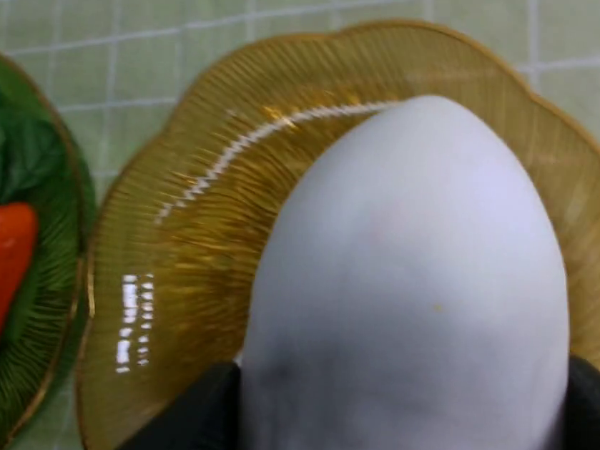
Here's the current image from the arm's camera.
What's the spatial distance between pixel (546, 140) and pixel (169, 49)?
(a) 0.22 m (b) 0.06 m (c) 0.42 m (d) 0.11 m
a
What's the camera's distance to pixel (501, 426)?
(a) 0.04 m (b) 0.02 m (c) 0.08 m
c
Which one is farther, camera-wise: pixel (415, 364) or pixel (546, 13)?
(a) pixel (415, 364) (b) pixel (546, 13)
b
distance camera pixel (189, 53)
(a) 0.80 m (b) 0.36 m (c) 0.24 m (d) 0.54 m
b
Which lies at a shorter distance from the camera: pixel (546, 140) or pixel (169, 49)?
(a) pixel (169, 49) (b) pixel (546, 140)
b
